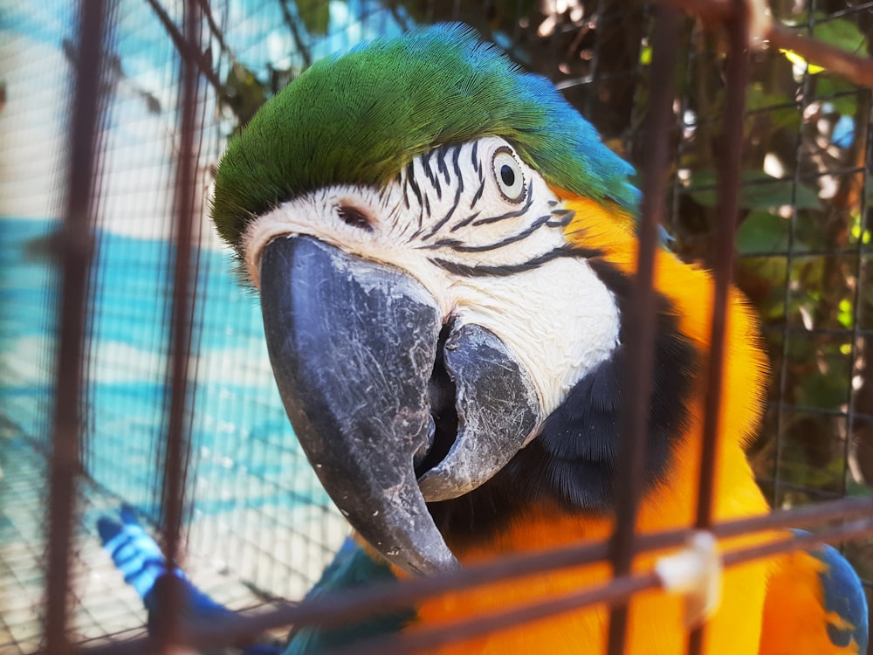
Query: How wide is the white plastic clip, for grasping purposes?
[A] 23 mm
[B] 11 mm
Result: [B] 11 mm
